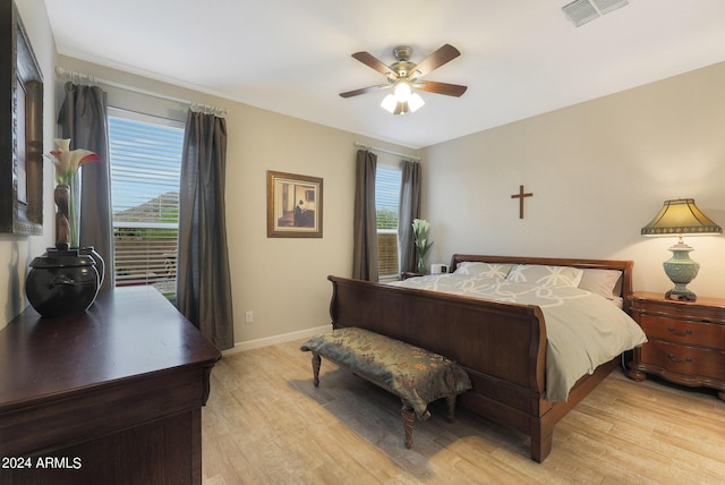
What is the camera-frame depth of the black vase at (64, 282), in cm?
128.4
